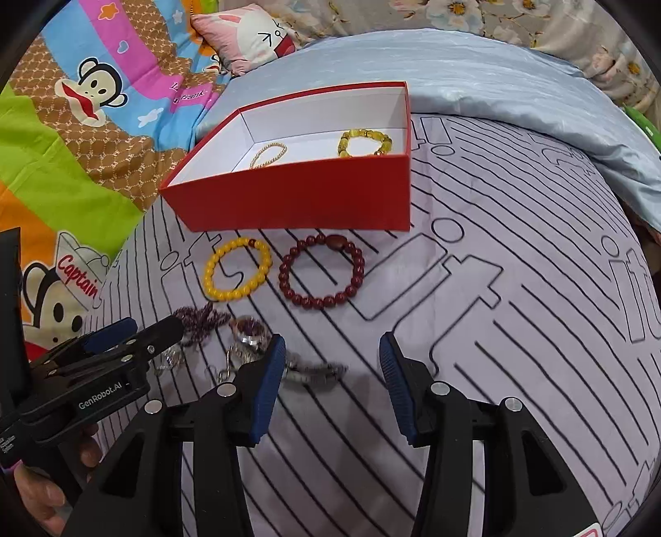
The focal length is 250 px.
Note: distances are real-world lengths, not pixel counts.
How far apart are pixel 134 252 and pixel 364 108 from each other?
13.74 inches

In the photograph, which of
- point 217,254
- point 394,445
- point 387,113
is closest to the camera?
point 394,445

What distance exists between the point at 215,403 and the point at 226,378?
0.328ft

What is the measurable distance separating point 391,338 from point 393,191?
0.095 meters

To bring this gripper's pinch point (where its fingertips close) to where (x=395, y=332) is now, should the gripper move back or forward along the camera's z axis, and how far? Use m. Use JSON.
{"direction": "forward", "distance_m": 0.020}

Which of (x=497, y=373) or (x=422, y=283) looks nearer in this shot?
(x=497, y=373)

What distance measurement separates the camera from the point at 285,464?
12.0cm

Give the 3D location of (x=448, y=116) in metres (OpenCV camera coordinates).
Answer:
(0.160, -0.221, 0.273)

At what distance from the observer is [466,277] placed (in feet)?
0.507

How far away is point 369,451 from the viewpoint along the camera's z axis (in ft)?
0.380

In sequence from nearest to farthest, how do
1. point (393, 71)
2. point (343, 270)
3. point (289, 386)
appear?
point (289, 386) → point (343, 270) → point (393, 71)

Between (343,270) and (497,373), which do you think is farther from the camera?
(343,270)

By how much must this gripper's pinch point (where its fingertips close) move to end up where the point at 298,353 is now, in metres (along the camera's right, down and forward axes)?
(-0.022, 0.011, 0.027)

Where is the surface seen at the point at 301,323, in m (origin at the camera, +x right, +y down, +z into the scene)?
(-0.020, 0.030, 0.166)

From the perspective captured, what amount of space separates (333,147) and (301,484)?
1.040ft

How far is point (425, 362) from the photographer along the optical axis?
135mm

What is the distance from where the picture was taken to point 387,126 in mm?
275

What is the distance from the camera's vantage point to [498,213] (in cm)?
17.4

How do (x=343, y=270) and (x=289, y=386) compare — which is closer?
(x=289, y=386)

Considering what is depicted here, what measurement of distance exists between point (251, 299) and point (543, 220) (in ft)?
0.821

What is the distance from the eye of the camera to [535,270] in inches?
5.58

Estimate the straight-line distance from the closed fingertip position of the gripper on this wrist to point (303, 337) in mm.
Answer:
38

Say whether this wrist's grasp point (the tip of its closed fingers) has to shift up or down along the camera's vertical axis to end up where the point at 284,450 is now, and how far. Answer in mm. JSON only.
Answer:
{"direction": "down", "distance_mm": 65}

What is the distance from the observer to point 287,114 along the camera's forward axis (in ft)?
0.943

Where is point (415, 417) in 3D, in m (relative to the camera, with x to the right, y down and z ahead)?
(0.026, 0.043, 0.067)

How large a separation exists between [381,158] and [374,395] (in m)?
0.136

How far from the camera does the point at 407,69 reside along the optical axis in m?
0.338
